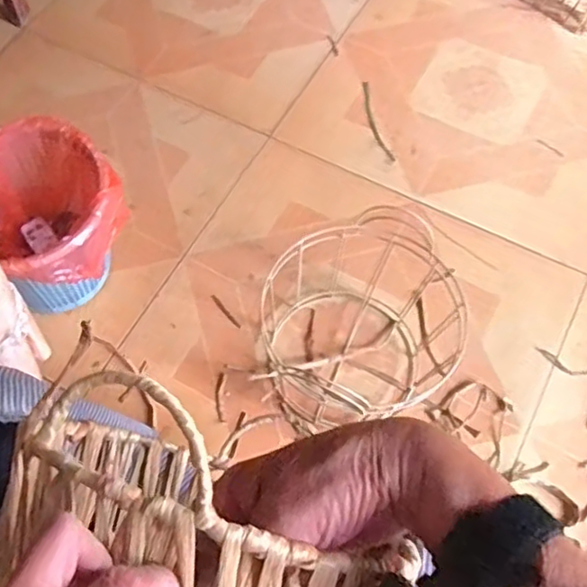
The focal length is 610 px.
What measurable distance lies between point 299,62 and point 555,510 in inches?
35.57

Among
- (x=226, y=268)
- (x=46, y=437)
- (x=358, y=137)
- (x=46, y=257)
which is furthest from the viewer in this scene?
(x=358, y=137)

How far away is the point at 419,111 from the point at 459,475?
100.0cm

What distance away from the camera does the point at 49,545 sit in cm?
25.2

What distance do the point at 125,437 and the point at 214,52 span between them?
96.0cm

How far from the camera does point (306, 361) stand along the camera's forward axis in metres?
0.96

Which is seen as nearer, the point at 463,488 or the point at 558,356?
the point at 463,488

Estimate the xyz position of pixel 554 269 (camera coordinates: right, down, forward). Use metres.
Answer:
(0.422, -0.039, 1.079)

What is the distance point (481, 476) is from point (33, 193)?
825 millimetres

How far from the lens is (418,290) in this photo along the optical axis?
97.8 cm

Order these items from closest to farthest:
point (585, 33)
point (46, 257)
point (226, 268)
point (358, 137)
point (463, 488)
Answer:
1. point (463, 488)
2. point (46, 257)
3. point (226, 268)
4. point (358, 137)
5. point (585, 33)

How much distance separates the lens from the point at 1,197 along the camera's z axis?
88.3 centimetres

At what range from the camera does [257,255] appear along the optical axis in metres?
1.03

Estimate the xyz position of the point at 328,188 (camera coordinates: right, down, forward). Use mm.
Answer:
(55, -184, 1096)

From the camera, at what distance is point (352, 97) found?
1192 millimetres

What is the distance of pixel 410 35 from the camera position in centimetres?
127.5

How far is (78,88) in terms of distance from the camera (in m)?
1.16

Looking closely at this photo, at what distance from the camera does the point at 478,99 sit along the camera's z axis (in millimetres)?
1207

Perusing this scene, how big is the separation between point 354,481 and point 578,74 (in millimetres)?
1197

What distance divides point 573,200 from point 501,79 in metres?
0.29

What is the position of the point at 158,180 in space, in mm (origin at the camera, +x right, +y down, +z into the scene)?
(-247, -204, 1085)

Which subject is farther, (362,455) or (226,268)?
(226,268)

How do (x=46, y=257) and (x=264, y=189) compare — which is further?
(x=264, y=189)
